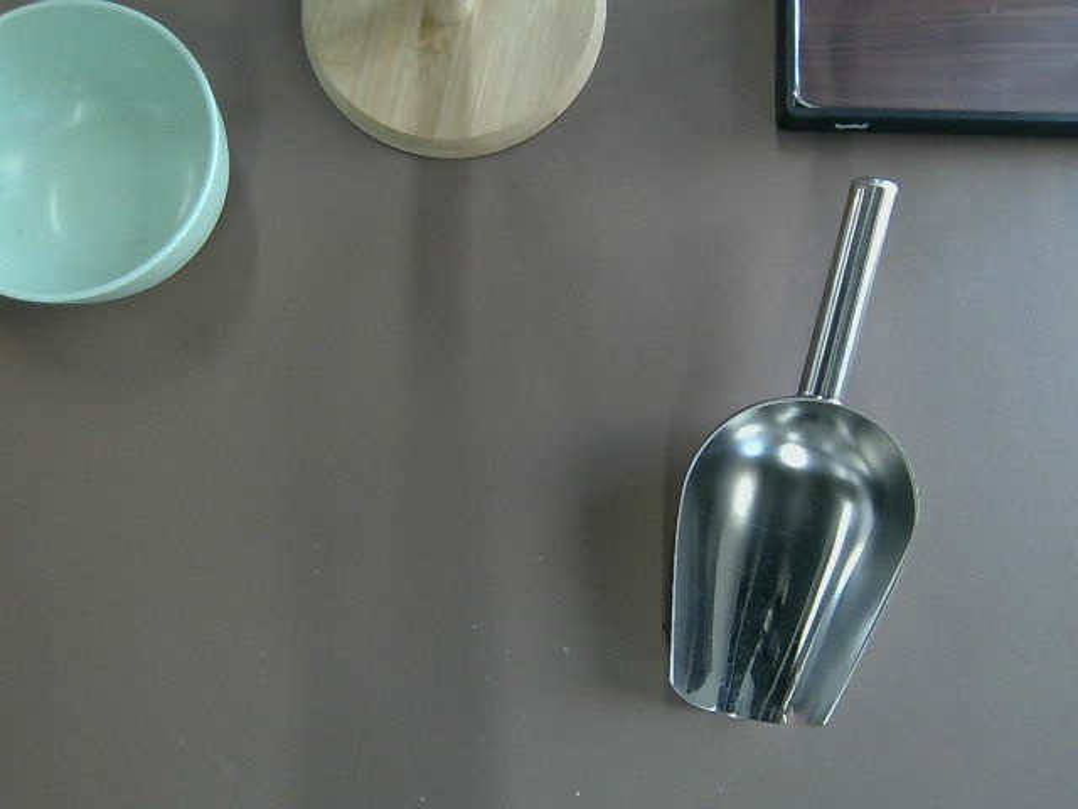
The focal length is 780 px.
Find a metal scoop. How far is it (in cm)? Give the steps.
Position in the image: (792, 558)
Opposite edges: (745, 718), (880, 178)
Span in the image = √((880 − 745)² + (718 − 178)²) = 557 px
Physical span ≈ 23.7 cm
Distance from the camera = focal length × physical span / span in the image = 780 × 23.7 / 557 = 33.2 cm
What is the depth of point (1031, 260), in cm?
37.3
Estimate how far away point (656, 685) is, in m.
0.356
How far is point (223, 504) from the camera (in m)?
0.368
